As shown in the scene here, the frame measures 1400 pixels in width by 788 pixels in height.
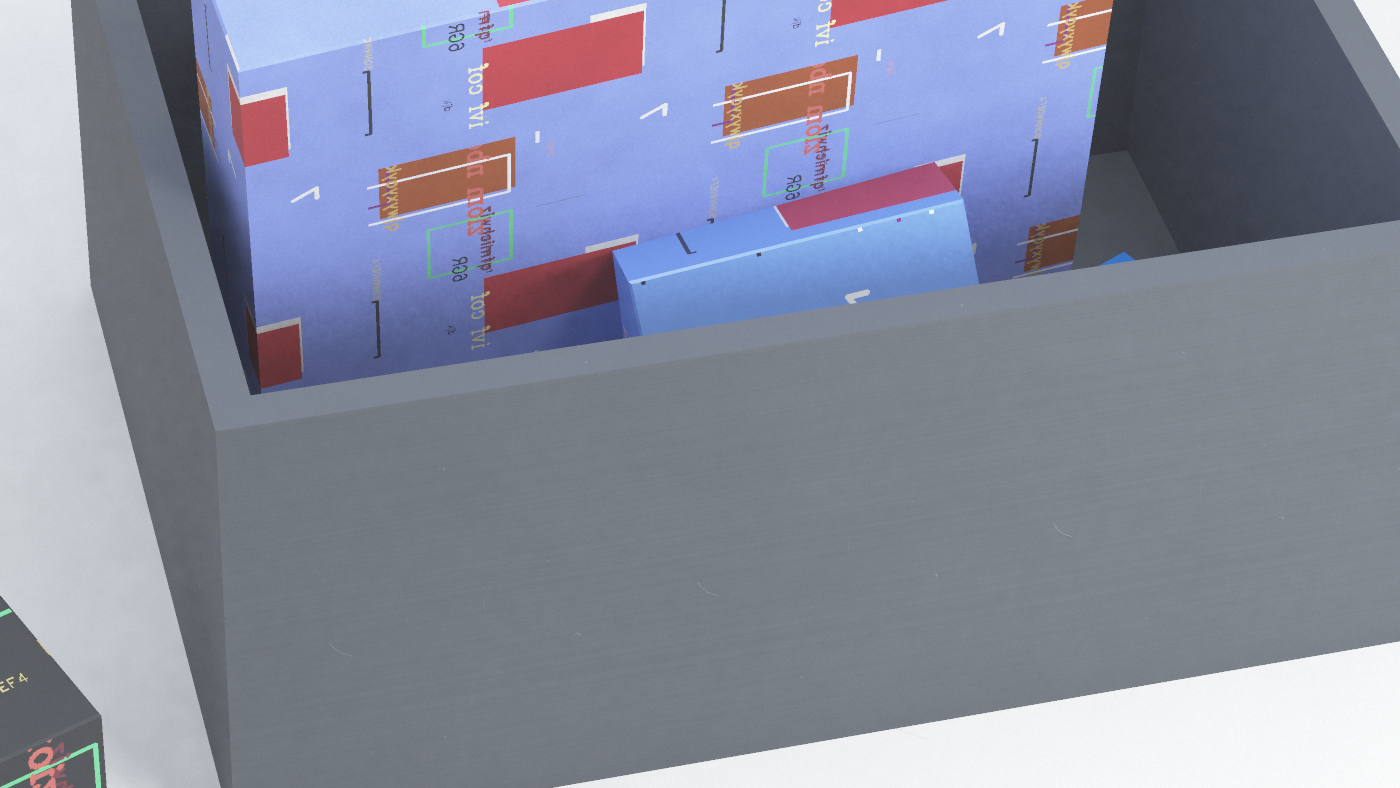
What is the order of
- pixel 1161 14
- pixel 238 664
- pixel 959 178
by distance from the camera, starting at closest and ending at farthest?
pixel 238 664 < pixel 959 178 < pixel 1161 14

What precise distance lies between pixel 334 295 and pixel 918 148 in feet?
0.611

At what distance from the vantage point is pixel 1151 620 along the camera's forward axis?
146.8cm

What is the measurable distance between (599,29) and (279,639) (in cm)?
19.9

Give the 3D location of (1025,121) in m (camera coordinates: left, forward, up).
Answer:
(-0.100, 1.461, 0.084)

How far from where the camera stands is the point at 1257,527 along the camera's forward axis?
1.452 meters

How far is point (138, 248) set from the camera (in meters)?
1.438

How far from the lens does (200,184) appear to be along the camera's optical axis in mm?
1577

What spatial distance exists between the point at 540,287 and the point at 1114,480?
18.4 cm

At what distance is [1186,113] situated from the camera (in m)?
1.608

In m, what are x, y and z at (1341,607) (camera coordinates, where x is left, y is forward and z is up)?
(-0.202, 1.488, -0.067)

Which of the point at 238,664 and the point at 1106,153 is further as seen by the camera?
the point at 1106,153

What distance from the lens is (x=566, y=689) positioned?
55.89 inches

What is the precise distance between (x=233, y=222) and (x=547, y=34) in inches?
4.78

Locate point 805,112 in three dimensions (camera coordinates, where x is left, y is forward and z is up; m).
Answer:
(-0.032, 1.421, 0.084)

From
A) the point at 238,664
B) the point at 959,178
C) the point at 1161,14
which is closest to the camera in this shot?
the point at 238,664

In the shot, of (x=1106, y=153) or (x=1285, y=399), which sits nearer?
(x=1285, y=399)

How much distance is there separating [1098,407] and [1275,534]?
0.092 meters

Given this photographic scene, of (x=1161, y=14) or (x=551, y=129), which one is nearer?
(x=551, y=129)

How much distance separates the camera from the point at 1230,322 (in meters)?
1.388

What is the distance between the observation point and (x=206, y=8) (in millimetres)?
1351

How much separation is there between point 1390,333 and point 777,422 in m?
0.190

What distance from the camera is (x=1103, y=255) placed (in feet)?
5.364
